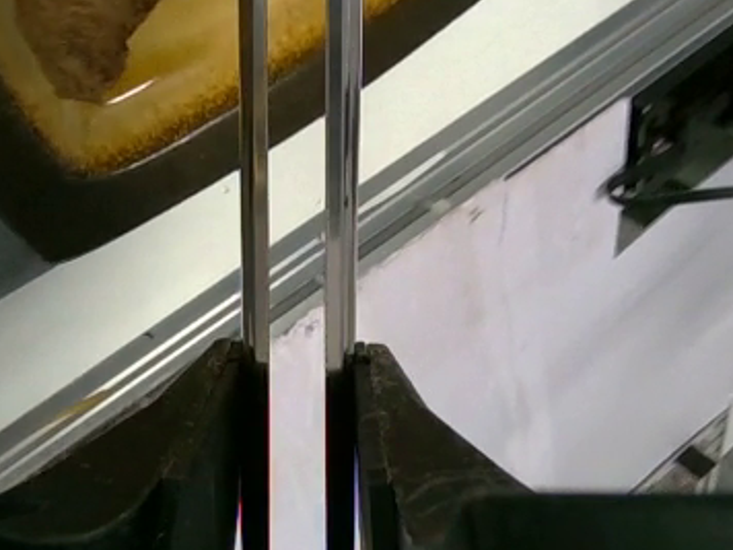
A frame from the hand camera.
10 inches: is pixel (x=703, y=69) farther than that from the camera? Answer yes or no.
yes
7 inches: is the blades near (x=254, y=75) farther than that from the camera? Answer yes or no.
no
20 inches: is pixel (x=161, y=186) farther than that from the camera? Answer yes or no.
no
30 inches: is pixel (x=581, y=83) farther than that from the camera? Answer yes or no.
no
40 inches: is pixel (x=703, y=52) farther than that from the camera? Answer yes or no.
no
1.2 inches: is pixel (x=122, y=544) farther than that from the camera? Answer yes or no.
yes
